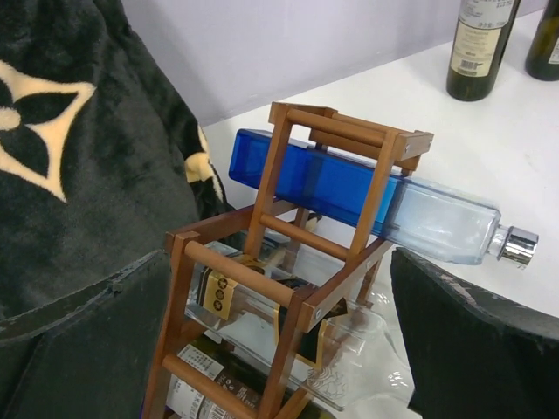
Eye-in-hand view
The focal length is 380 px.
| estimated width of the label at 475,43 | 56 millimeters |
